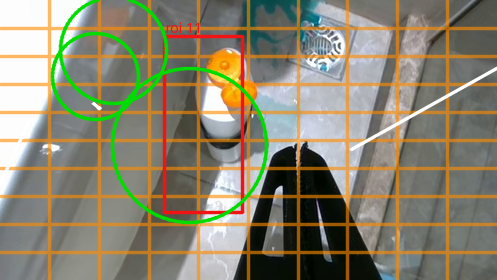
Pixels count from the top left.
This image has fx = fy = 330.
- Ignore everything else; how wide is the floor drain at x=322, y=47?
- around 4 inches
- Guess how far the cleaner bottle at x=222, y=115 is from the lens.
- around 12 inches
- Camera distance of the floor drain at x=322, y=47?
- around 23 inches
